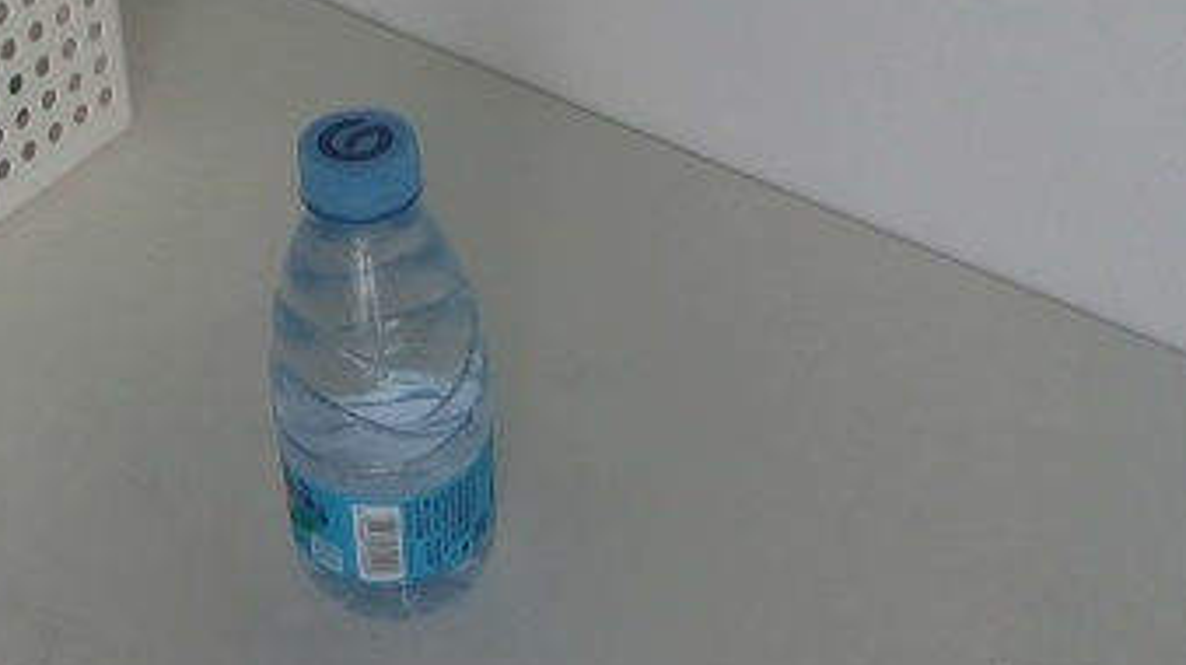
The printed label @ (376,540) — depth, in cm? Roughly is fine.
46
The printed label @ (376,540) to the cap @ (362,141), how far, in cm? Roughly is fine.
12
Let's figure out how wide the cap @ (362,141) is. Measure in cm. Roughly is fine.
3
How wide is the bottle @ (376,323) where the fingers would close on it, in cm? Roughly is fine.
6
